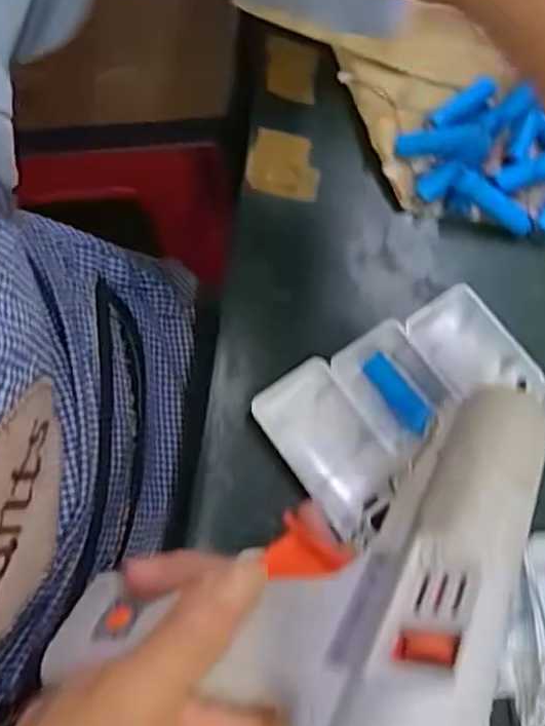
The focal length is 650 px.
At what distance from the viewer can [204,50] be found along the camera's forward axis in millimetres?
578

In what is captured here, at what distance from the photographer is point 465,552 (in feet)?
0.655

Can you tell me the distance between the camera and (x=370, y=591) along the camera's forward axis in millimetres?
209

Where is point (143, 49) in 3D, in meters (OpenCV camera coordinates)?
(-0.109, -0.270, 0.571)

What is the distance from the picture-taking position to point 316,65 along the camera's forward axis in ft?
1.299

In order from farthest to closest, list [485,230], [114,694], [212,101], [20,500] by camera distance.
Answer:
[212,101] > [485,230] > [20,500] > [114,694]

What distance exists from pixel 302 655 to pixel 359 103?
0.973 feet

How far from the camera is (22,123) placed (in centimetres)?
61.3

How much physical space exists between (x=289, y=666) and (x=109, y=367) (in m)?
0.242

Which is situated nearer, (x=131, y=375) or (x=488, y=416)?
(x=488, y=416)

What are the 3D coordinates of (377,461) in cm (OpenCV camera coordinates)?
(5.3, 4.9, 31.8)

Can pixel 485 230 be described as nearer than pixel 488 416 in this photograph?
No

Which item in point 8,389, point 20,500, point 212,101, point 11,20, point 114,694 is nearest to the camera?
point 114,694

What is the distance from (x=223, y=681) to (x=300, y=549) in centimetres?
6.0

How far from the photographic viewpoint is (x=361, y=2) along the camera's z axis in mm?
245

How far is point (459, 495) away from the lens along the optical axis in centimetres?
21.9

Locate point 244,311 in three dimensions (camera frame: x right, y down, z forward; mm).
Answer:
(-14, -29, 368)

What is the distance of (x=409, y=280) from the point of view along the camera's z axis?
0.358 metres

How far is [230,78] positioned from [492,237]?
0.347 m

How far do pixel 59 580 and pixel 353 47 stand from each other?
0.332 meters

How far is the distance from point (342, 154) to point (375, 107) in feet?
0.108

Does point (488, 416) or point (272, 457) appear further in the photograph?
point (272, 457)

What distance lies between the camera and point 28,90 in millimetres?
576
